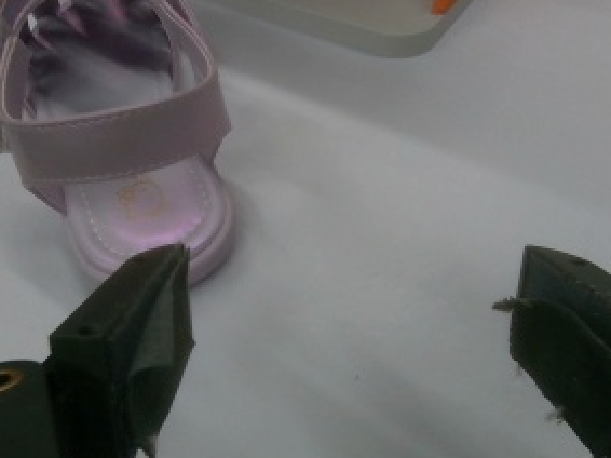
Operator: Estimate how far the spot at pixel <607, 87> lies from the spot at pixel <65, 37> in the physical scene.
Robot: Approx. 9.3 inches
Operator: Estimate how far the spot at pixel <415, 392> lies from the spot at pixel <182, 240> in the physical scene.
Robot: Approx. 3.5 inches
Operator: Estimate how far the spot at pixel <480, 240> lies from the spot at pixel <227, 342> in the physical scene.
Robot: Approx. 3.7 inches
Operator: How far does the camera sit from the spot at pixel <83, 273>?
Robot: Approx. 6.4 inches
Operator: Please tell me the depth of the spot at pixel <227, 342> as seen from the camera.
Robot: Approx. 5.7 inches
Operator: Give the depth of the spot at pixel <415, 392> relative to the camera.
Robot: Approx. 5.3 inches
Operator: closer one? the spot at pixel <607, 87> / the spot at pixel <480, 240>
Robot: The spot at pixel <480, 240>
